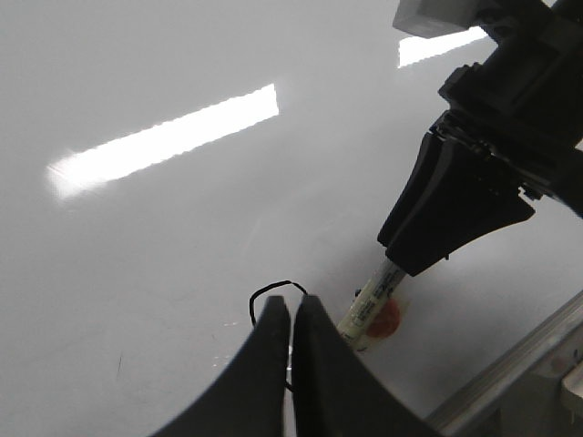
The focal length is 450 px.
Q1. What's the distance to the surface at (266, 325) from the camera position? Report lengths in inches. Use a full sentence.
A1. The camera is separated from the surface at (266, 325) by 3.6 inches.

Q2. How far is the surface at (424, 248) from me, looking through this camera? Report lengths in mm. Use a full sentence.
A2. The surface at (424, 248) has a depth from the camera of 233 millimetres.

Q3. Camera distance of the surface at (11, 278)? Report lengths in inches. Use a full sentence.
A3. The distance from the camera to the surface at (11, 278) is 10.0 inches.

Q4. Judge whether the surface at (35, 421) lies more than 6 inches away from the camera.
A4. yes

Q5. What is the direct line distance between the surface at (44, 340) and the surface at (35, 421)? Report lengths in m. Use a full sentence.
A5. The vector from the surface at (44, 340) to the surface at (35, 421) has a length of 0.040 metres.

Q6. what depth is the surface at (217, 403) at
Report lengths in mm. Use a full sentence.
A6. The surface at (217, 403) lies at roughly 67 millimetres from the camera.

